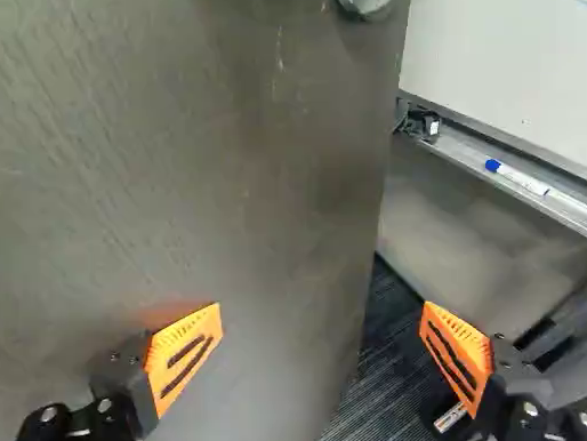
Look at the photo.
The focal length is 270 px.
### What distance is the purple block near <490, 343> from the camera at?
not visible

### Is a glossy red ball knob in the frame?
no

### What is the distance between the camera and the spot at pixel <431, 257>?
0.911 m

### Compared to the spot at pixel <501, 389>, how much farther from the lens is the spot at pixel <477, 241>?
0.627 m

